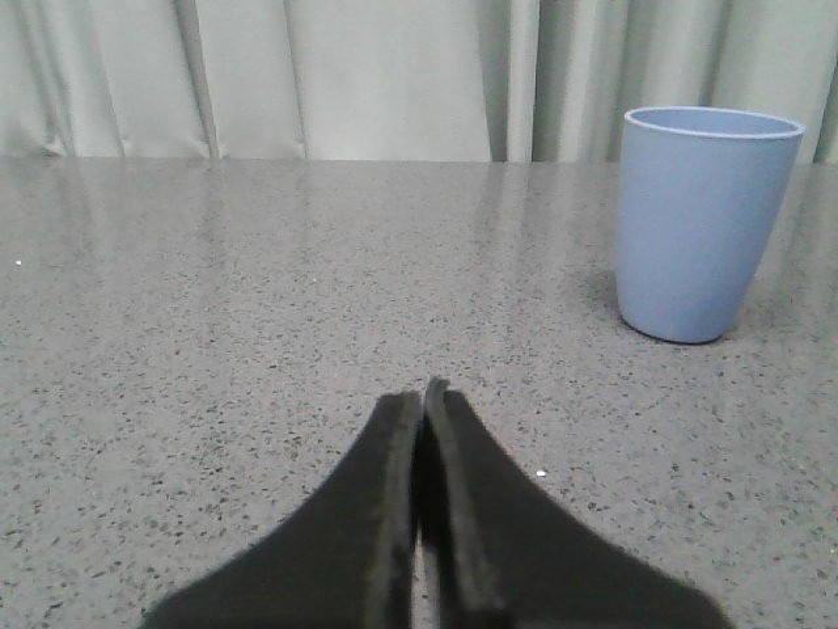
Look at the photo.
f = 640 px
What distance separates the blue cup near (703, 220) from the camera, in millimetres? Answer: around 286 mm
